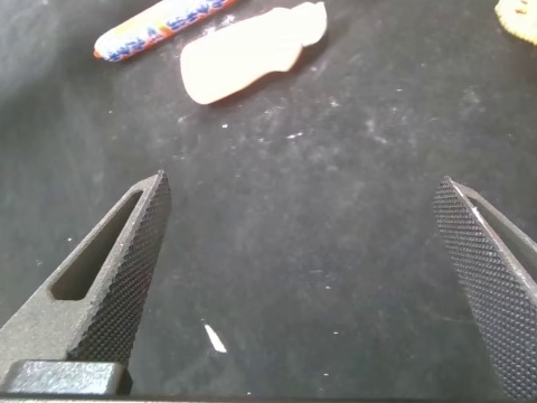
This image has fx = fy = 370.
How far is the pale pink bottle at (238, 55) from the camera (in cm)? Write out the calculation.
Actual size ≈ 12.1 cm
Edges: (182, 80), (326, 18)
Apparent size = sqrt((326 - 182)^2 + (80 - 18)^2) = 157 px
Distance = focal length * actual size / apparent size = 370 * 12.1 / 157 = 28.5 cm
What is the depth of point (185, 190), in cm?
28.3
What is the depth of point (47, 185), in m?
0.349
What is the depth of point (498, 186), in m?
0.201
